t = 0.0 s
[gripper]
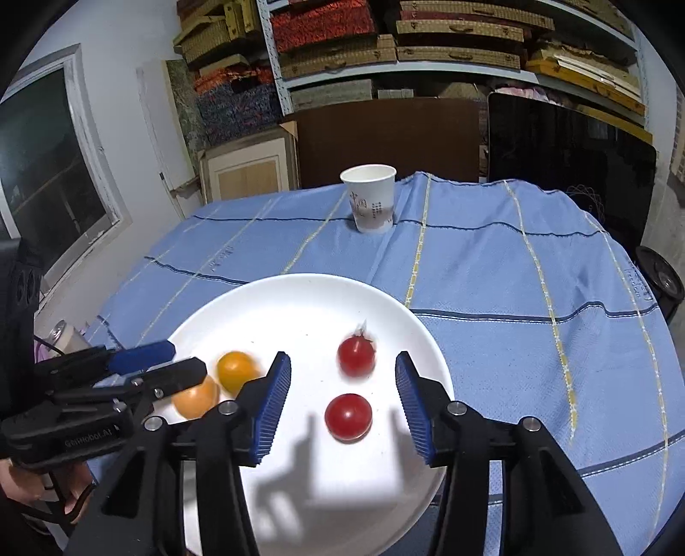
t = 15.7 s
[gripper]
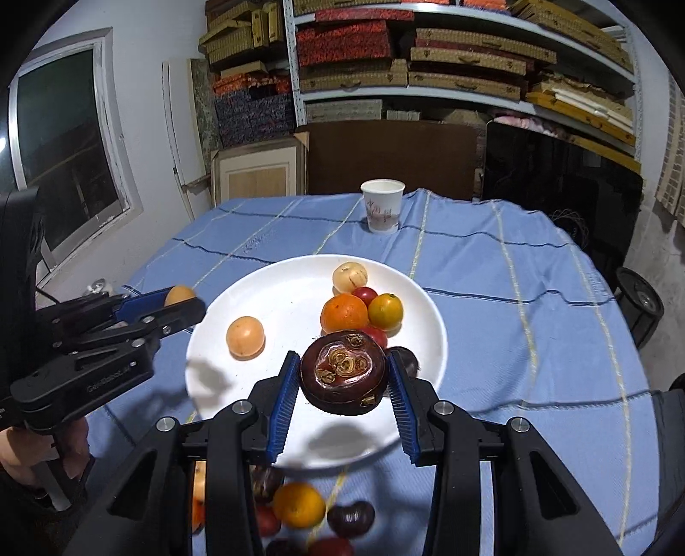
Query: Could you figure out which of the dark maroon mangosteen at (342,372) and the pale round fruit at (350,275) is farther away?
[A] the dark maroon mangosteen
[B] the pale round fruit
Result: B
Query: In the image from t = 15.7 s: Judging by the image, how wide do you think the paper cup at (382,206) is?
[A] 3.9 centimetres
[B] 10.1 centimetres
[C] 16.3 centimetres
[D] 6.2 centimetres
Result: D
